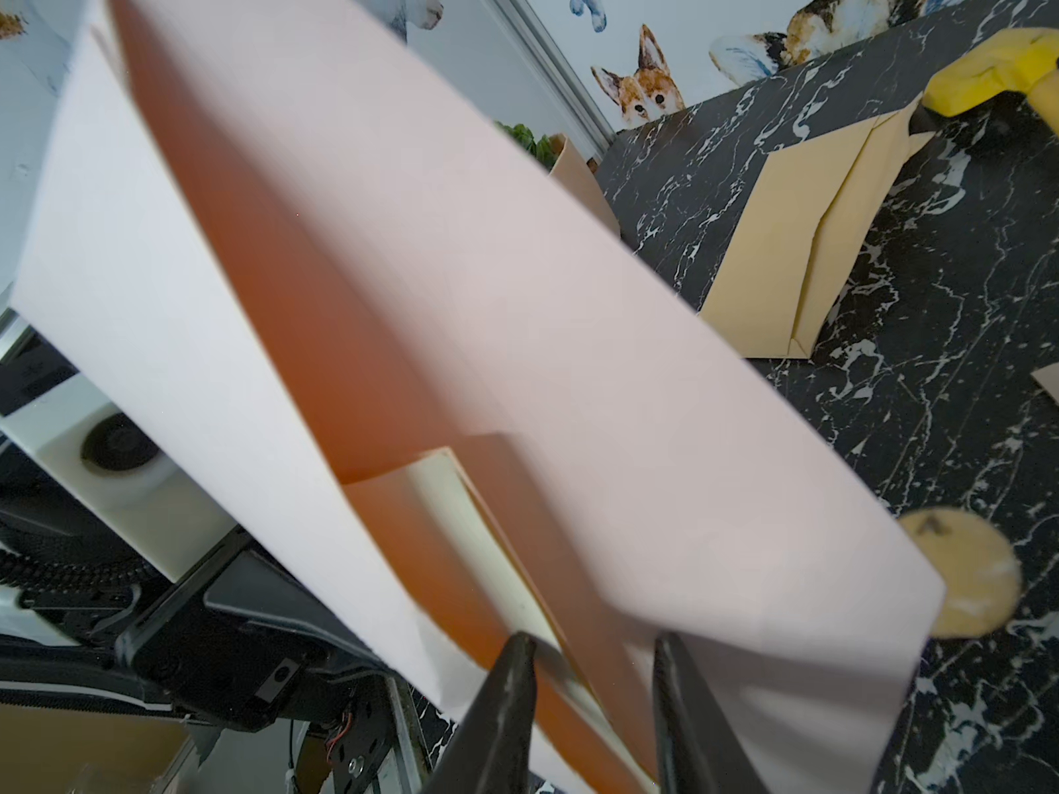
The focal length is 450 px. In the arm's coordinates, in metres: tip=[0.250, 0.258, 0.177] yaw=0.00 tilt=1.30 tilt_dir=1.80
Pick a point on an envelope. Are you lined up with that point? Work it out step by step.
Envelope: pixel (822, 186)
Spot straight below the gripper: (596, 655)
Offset right in the picture ≈ 0.109 m
Offset up in the picture ≈ 0.334 m
Picture right, in the arm's axes = (cos(yaw), sin(yaw)) = (cos(0.00), sin(0.00)) = (1.000, 0.000)
Picture up, in the arm's axes = (-sin(yaw), cos(yaw)) = (0.000, 1.000)
Move = offset right × picture right + offset up × picture up = 0.109 × (1.000, 0.000) + 0.334 × (0.000, 1.000) = (0.109, 0.334) m
Goal = tip + move = (0.250, 0.258) + (0.109, 0.334) = (0.359, 0.592) m
Distance to move = √(0.109² + 0.334²) = 0.351 m
Lined up (within 0.02 m)? 0.351 ≥ 0.02, so no
